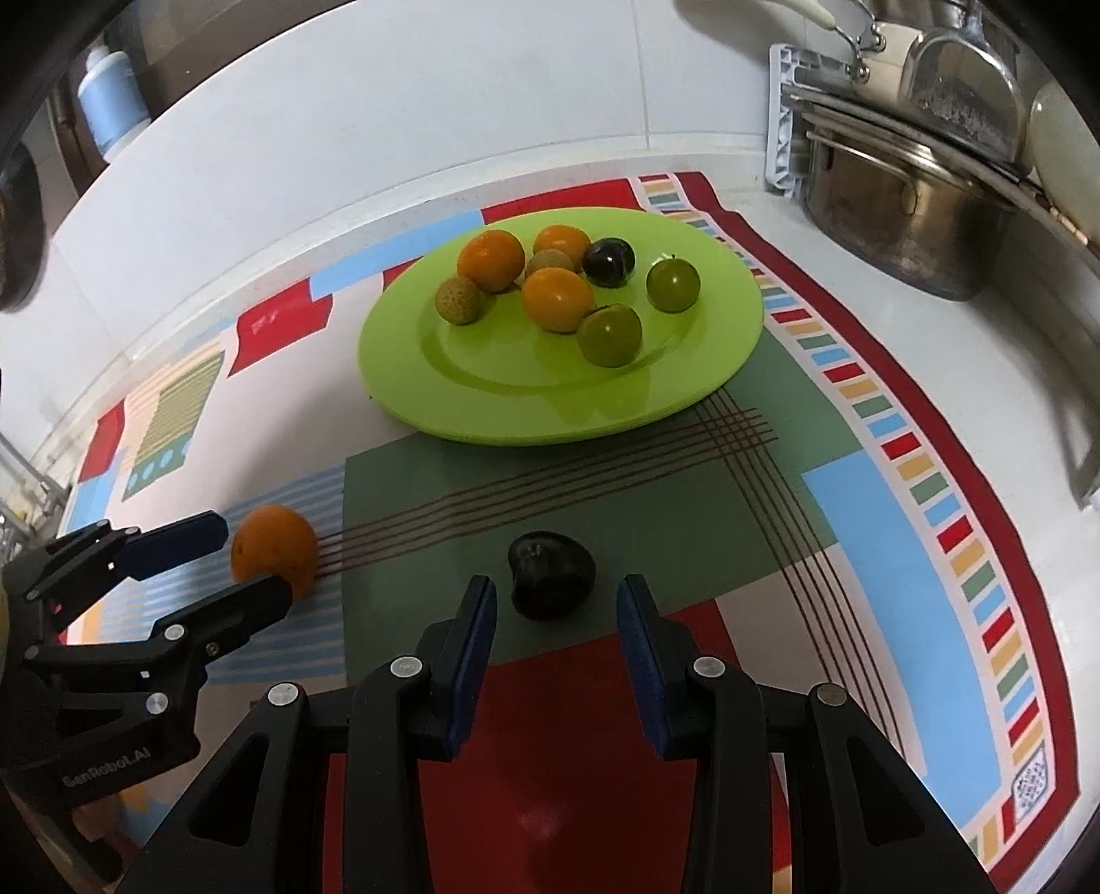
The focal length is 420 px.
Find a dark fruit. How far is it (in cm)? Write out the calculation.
Location: (551, 566)
Edges: (548, 531), (557, 618)
Apparent size = sqrt((557 - 548)^2 + (618 - 531)^2) = 87 px
Real size: about 2.6 cm
Depth = focal length * real size / apparent size = 420 * 2.6 / 87 = 12.6 cm
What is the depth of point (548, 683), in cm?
12.0
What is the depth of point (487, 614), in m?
0.101
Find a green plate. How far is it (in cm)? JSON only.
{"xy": [494, 379], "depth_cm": 19.2}
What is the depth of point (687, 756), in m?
0.065
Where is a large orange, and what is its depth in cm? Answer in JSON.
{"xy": [490, 258], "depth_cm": 21.2}
